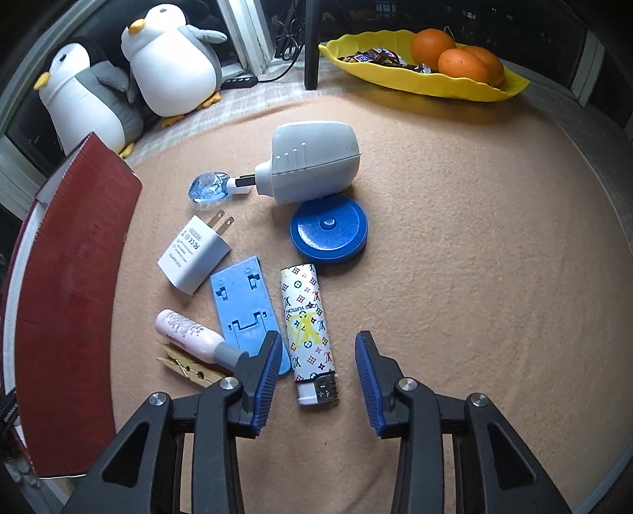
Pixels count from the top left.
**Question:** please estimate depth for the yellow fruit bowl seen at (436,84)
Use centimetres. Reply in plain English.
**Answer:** The yellow fruit bowl seen at (436,84) appears at a camera distance of 16.7 cm.

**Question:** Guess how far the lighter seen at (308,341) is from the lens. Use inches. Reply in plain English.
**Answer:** The lighter seen at (308,341) is at a depth of 5.2 in.

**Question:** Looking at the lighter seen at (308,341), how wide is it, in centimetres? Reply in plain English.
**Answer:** A grasp on the lighter seen at (308,341) requires a jaw opening of about 2.2 cm.

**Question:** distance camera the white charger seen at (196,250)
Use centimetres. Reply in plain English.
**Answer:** In this image, the depth of the white charger seen at (196,250) is roughly 14.9 cm.

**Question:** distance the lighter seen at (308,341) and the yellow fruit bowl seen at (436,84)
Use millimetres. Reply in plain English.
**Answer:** The straight-line distance between the lighter seen at (308,341) and the yellow fruit bowl seen at (436,84) is 260 mm.

